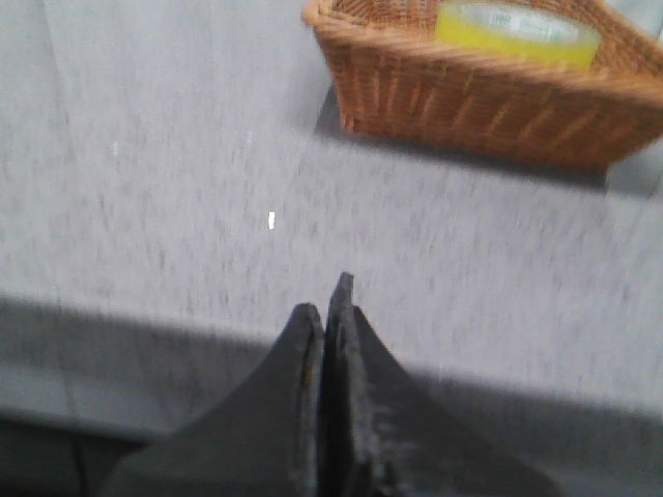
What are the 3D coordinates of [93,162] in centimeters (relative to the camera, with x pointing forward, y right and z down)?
(26.2, -12.2, -3.3)

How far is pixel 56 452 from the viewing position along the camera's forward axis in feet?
0.636

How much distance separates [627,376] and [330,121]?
0.746 ft

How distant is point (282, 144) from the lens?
0.307 meters

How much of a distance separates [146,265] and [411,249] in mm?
116

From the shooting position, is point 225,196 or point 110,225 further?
point 225,196

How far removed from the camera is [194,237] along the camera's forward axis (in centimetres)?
22.1

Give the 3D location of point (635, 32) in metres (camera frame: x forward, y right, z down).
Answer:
(0.391, 0.232, -0.148)

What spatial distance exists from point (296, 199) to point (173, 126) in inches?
4.07

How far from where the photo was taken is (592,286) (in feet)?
0.752

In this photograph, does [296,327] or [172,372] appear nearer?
[296,327]

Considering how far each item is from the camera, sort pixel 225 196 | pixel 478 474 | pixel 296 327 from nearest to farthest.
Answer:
pixel 478 474
pixel 296 327
pixel 225 196

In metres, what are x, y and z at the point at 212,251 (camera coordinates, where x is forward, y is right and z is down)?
(0.215, -0.051, 0.011)

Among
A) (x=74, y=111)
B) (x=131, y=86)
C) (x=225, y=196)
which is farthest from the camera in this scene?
(x=131, y=86)

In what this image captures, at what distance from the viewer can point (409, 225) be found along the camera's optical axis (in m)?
0.252

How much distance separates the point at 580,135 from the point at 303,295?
199mm

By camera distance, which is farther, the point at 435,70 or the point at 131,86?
the point at 131,86

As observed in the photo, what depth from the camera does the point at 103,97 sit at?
12.95 inches

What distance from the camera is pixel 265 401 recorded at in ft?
0.235

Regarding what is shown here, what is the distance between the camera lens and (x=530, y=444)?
0.184m

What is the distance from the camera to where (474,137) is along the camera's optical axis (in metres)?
0.312

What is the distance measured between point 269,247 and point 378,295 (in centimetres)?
5.2

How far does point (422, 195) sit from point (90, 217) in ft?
0.538
